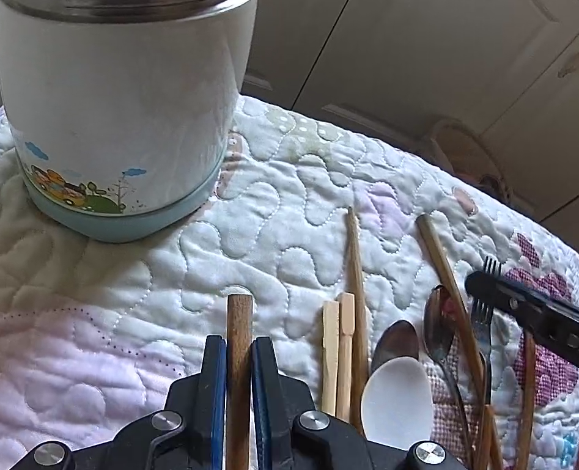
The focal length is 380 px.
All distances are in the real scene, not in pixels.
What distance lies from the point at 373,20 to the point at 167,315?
0.722 metres

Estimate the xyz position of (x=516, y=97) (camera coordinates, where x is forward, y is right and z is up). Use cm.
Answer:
(73.6, 54.7, 32.8)

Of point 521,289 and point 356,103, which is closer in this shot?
point 521,289

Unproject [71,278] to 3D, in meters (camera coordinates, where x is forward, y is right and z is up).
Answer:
(0.145, -0.096, -0.018)

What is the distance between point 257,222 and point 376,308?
77 millimetres

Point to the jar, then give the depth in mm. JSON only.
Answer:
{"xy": [124, 91], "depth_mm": 95}

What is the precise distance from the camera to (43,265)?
0.468 feet

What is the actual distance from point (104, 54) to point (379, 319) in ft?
0.562

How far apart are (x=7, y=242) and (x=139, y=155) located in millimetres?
87

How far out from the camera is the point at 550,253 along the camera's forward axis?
0.287 metres

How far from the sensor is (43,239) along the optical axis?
0.148 meters

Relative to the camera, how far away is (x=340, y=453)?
6.9cm

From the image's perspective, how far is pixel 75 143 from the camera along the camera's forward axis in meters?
0.105

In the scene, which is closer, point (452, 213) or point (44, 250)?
point (44, 250)

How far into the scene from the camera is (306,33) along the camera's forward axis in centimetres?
70.6

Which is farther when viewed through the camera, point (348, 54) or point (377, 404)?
point (348, 54)

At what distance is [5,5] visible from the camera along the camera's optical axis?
0.223 ft

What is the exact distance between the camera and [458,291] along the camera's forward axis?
217mm
